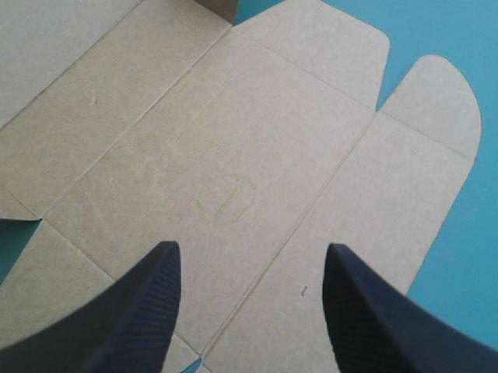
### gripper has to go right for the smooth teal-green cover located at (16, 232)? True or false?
False.

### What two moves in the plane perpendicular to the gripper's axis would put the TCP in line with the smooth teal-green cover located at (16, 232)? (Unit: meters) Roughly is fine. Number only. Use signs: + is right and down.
(-0.20, 0.09)

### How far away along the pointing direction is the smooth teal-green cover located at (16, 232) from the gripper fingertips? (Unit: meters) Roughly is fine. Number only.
0.18

